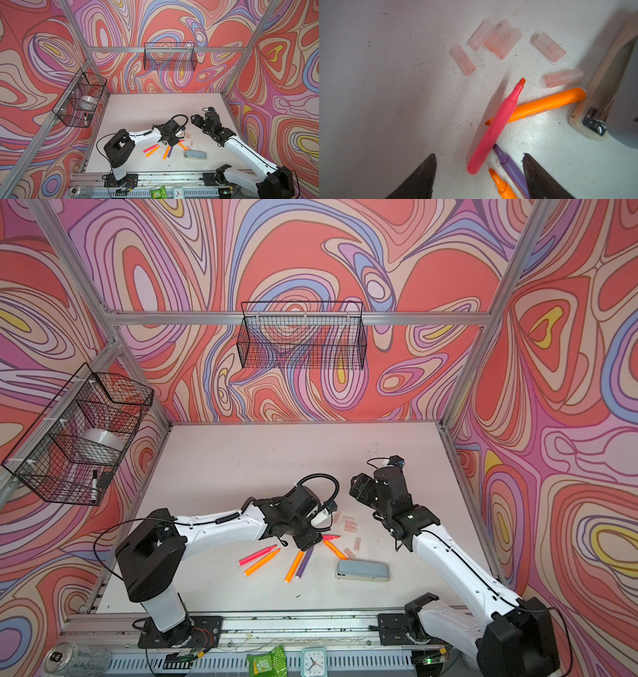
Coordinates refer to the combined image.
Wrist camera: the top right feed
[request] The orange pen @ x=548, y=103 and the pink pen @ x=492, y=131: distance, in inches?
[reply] Around 2.8 in.
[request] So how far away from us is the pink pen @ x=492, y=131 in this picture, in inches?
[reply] Around 5.0 in.
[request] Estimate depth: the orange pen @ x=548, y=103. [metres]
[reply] Around 0.129 m.
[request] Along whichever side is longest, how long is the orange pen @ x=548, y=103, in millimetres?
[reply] Around 90 mm.
